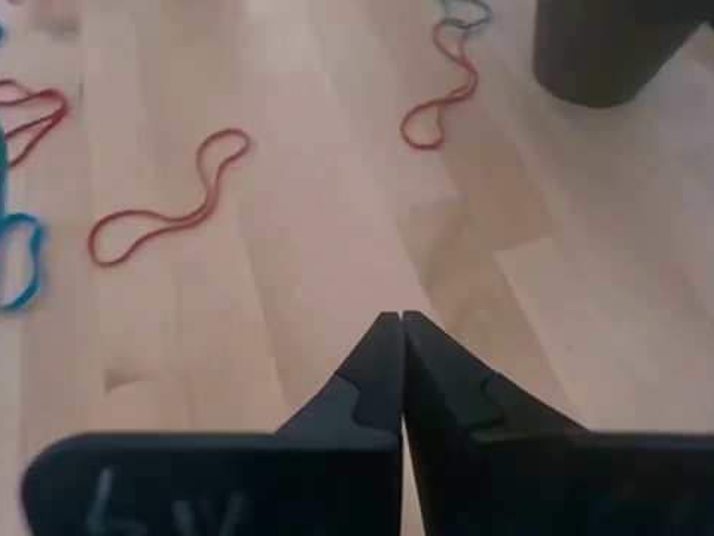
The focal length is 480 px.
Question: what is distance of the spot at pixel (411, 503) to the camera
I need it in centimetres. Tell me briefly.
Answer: The depth is 22.8 cm.

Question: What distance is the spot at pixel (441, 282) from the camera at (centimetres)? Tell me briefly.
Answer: About 28.3 cm from the camera.

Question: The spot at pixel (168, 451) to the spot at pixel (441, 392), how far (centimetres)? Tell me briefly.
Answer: My estimate is 4.5 cm.

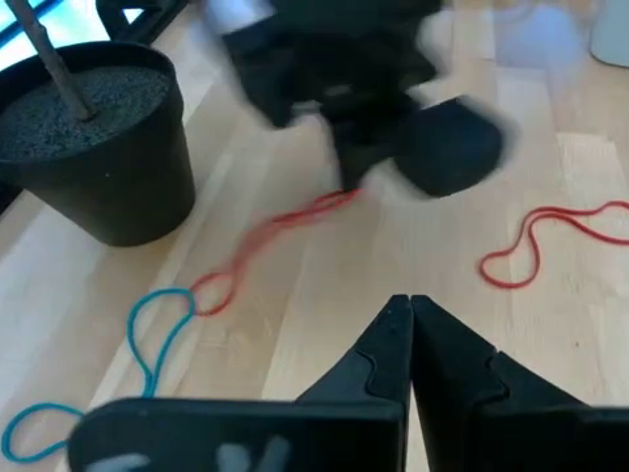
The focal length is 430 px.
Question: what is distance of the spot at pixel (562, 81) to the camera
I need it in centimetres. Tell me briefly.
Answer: The depth is 38.9 cm.

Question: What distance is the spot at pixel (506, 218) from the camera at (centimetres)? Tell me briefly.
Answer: About 29.6 cm from the camera.

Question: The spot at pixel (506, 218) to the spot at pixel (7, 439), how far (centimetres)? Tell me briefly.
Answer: My estimate is 33.0 cm.

